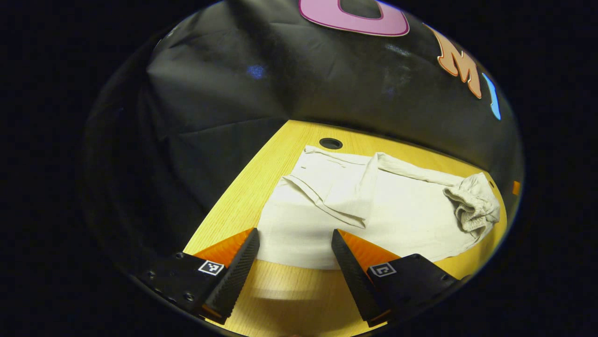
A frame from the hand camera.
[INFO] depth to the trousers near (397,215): 17 centimetres.
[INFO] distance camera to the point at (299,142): 32 centimetres.
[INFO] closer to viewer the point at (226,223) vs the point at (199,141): The point at (226,223).
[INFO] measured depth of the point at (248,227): 15 centimetres.
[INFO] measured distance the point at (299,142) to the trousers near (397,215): 25 centimetres.
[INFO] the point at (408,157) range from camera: 32 centimetres.
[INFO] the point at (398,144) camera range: 36 centimetres.
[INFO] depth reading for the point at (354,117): 35 centimetres.
